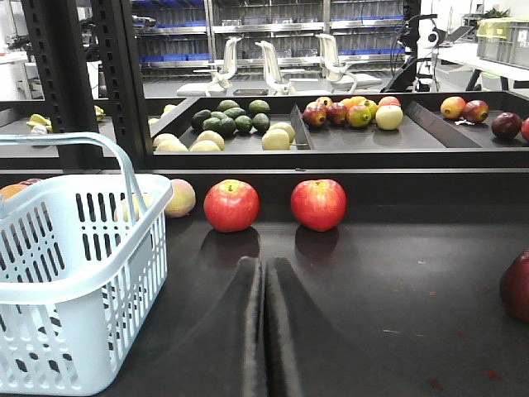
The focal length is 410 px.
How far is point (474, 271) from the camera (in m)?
0.597
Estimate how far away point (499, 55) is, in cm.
222.1
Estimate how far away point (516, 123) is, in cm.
113.6
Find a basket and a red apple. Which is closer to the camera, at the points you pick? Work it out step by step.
Basket: at (59, 341), depth ≈ 37.7 cm
Red apple: at (318, 202), depth ≈ 69.0 cm
Comparison: 37.7 < 69.0
Closer: basket
